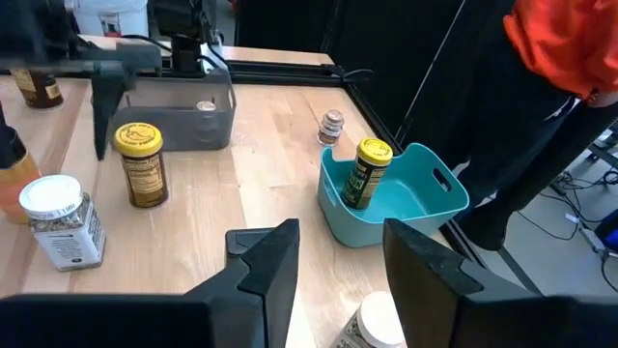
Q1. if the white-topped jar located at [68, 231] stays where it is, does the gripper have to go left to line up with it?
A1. yes

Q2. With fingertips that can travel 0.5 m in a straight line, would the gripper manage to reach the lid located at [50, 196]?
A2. yes

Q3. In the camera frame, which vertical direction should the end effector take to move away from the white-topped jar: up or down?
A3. up

